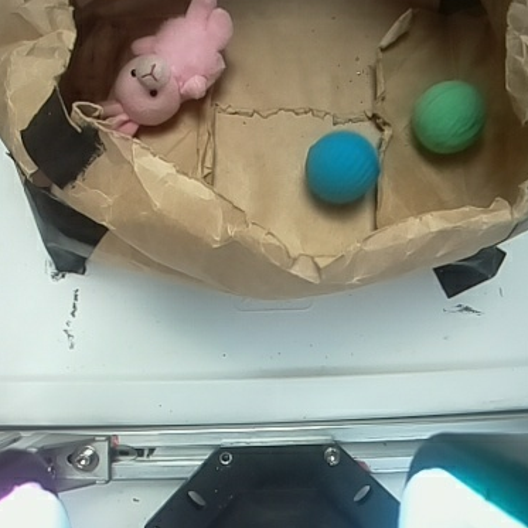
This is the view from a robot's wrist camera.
Measure the width of the teal-blue ball near (341,166) from the image. Measure in centimetres. Round it. -> 4 cm.
Work out whether the brown paper basket or the green ball near (449,116) is the more distant one. -> The green ball.
How far is the pink bunny from where the picture was taken? Measure in centimetres. Round it. -> 26 cm.
